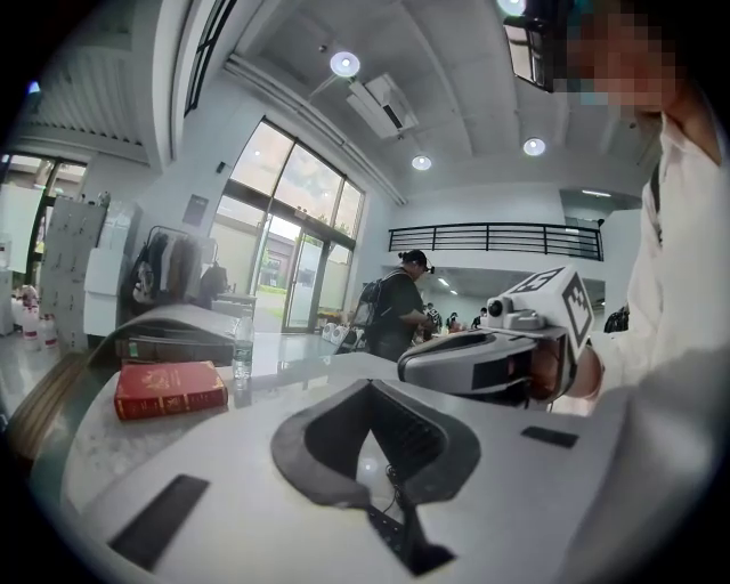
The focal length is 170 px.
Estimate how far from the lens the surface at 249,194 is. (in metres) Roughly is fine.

2.66 metres

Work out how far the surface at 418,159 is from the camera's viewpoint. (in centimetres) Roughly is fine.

378 centimetres

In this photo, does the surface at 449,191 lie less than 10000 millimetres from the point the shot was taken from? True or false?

true

